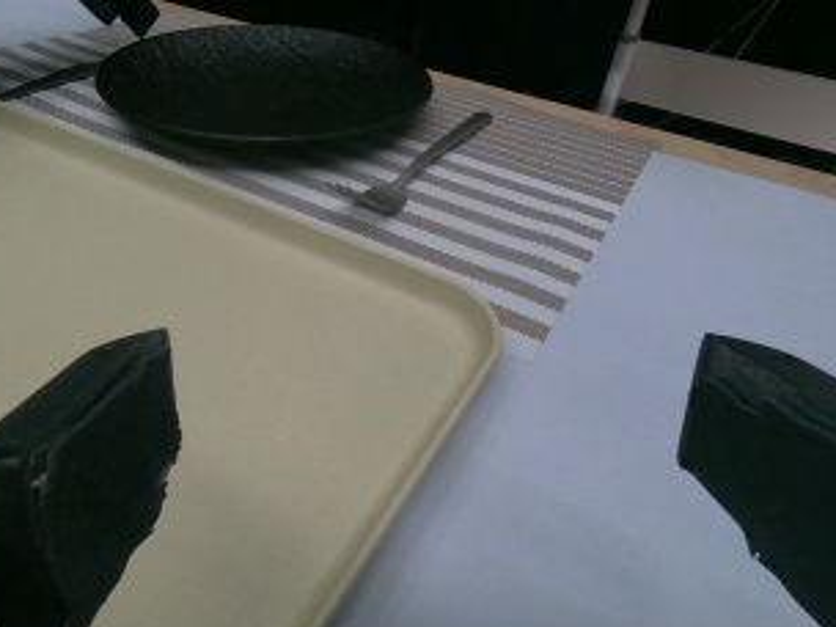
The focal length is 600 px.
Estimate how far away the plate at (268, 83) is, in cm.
36.2
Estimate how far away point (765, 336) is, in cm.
24.9
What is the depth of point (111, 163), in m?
0.304
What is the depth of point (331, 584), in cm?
15.3
